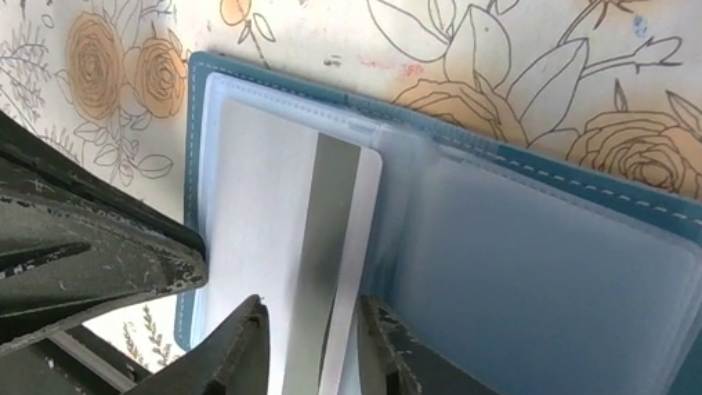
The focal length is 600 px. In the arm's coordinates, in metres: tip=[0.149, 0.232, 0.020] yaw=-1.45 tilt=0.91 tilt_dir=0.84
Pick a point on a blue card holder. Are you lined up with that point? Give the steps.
Blue card holder: pixel (597, 290)
Where the gripper would land if lowered vertically: (339, 297)
Gap right in the picture: about 0.062 m
Gap up in the picture: about 0.016 m
Picture right, in the arm's axes = (cos(yaw), sin(yaw)) = (cos(-1.45), sin(-1.45)) = (0.121, -0.993)
Picture up, in the arm's axes = (-sin(yaw), cos(yaw)) = (0.993, 0.121)
Move = gap right * picture right + gap up * picture up = 0.062 * (0.121, -0.993) + 0.016 * (0.993, 0.121) = (0.023, -0.060) m
New position = tip + move = (0.149, 0.232) + (0.023, -0.060) = (0.172, 0.172) m
Distance to move = sqrt(0.023^2 + (-0.060)^2) = 0.064 m
Lined up (within 0.02 m)? 0.064 >= 0.02, so no
